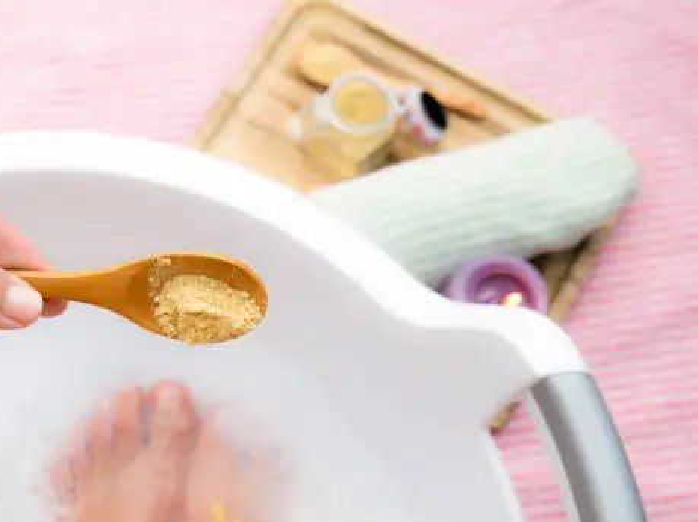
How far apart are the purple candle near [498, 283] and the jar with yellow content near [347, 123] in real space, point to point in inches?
6 in.
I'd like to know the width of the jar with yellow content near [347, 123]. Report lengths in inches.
2 in.
